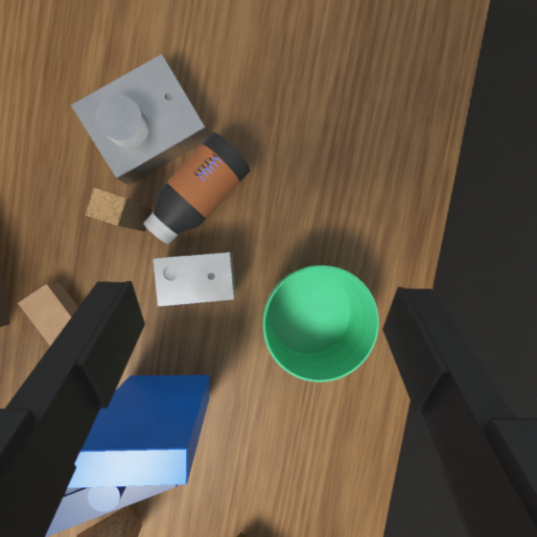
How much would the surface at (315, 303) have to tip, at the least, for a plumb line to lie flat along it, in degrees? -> 90°
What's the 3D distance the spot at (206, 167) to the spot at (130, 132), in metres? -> 0.069 meters
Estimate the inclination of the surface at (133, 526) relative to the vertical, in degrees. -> 0°
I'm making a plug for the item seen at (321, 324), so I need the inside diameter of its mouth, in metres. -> 0.101 meters
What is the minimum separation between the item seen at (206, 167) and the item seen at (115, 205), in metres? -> 0.005 meters
